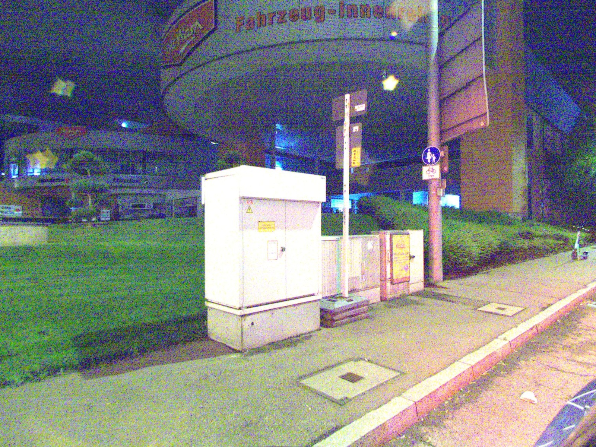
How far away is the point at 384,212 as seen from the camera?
1372 cm

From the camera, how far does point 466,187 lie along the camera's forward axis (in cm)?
2648

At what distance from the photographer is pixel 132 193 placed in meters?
64.8

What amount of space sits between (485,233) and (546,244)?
952 centimetres

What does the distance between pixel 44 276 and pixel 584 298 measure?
9.34 metres

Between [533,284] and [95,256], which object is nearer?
[95,256]

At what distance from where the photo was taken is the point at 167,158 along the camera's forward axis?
59194mm

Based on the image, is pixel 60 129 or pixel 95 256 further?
pixel 60 129

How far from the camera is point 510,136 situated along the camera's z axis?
24.5m

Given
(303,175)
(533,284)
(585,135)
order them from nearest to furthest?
1. (303,175)
2. (533,284)
3. (585,135)

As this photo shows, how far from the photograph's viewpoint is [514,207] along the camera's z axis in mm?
24404

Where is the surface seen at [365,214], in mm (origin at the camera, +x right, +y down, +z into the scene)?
(2874, -364, 15965)

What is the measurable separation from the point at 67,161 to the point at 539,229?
22.1 m

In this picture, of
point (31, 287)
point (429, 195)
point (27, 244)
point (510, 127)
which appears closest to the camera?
point (31, 287)

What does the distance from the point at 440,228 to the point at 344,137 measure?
5583 millimetres

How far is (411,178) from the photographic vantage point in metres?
45.0

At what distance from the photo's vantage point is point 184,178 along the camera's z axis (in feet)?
168

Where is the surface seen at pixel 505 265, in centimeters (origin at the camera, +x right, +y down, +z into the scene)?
(634, 123, 1161)

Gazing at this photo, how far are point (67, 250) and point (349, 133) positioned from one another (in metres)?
5.23

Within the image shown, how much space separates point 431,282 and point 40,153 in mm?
58810

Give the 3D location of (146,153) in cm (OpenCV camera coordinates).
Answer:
(-2282, -1021, 5472)

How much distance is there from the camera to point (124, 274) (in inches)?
232

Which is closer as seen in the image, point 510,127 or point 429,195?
point 510,127
